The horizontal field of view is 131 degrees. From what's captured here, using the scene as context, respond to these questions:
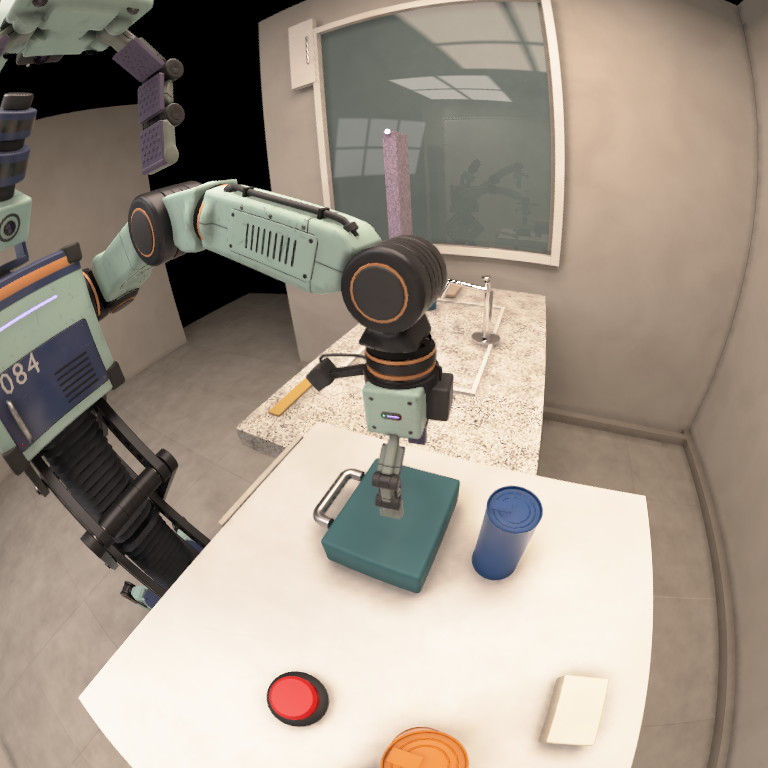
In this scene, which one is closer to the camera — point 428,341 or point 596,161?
point 428,341

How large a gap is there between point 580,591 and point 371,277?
43.3 centimetres

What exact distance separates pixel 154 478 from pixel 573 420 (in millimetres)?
2016

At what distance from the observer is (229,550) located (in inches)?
16.04

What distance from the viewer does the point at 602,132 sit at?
102.1 centimetres

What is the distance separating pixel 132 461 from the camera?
5.671 ft

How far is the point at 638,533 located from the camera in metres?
0.364

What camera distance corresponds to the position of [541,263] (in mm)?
1478

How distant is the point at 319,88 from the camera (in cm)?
137.1

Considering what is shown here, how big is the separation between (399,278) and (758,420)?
179.8 centimetres

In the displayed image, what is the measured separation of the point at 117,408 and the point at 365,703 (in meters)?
3.047

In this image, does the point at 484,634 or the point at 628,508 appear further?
the point at 628,508

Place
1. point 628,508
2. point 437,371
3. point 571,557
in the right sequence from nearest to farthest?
point 437,371, point 571,557, point 628,508

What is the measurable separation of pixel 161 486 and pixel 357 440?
1.631 ft

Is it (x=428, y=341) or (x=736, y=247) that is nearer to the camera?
(x=428, y=341)

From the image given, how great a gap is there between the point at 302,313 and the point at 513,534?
2303mm

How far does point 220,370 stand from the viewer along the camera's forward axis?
2.660 m

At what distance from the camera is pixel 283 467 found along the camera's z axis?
0.549 metres

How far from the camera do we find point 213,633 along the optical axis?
29.8 cm

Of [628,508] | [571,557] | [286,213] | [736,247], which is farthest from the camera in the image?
[736,247]

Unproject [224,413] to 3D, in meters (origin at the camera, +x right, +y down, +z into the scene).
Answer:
(-1.097, 0.203, 2.132)

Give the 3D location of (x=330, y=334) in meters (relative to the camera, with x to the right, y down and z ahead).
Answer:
(-0.383, -0.354, 2.370)

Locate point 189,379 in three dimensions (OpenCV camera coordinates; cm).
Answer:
(-167.9, -3.9, 257.3)
